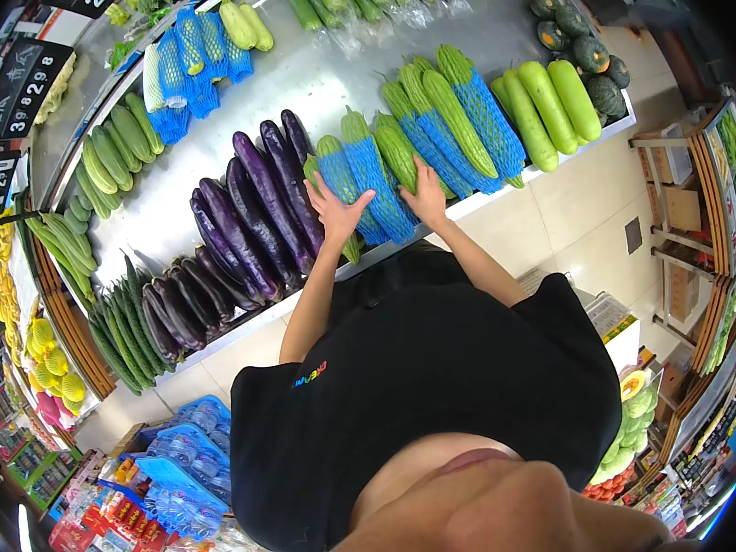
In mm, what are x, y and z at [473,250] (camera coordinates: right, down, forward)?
(187, -45, 476)

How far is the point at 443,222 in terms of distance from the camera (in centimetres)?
53.1

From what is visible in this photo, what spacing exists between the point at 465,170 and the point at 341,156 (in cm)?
26.5

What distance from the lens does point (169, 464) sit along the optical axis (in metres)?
1.242

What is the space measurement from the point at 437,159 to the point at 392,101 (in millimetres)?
165

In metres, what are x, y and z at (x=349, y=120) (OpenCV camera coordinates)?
(-0.030, -0.292, 0.472)

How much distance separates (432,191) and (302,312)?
34.0cm

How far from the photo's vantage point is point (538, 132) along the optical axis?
49.3 cm

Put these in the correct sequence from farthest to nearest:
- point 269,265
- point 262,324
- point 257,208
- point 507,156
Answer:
point 262,324 → point 269,265 → point 257,208 → point 507,156

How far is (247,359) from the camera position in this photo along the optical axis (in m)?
1.608

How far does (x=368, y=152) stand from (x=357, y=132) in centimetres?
4.3

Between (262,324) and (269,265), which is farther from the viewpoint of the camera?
(262,324)

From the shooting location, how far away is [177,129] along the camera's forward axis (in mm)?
540

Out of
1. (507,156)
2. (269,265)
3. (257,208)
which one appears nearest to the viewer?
(507,156)

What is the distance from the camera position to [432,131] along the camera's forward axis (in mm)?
532

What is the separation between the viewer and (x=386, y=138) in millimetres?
531

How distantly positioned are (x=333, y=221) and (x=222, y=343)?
540mm

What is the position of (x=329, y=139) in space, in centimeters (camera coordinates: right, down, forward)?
(-7.1, -26.5, 50.1)

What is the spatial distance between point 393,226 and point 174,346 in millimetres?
622

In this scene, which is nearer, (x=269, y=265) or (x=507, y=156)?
(x=507, y=156)

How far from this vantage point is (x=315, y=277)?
49.2 cm

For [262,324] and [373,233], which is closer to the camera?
[373,233]

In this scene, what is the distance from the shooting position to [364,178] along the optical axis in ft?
1.665
